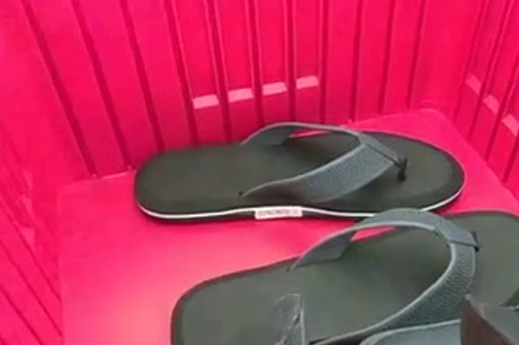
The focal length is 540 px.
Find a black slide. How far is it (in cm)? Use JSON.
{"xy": [333, 172], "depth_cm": 42.7}
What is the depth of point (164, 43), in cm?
43.1
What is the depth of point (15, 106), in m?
0.409
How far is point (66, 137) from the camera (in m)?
0.456
